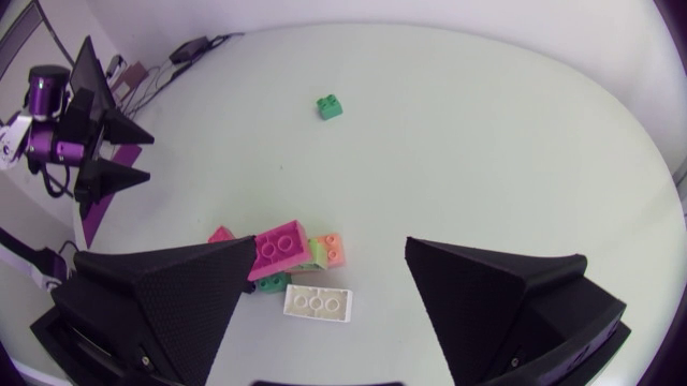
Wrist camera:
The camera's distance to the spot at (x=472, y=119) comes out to 300 mm.
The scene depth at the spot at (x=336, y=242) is 239 mm.
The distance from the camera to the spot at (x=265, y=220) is 300 mm.
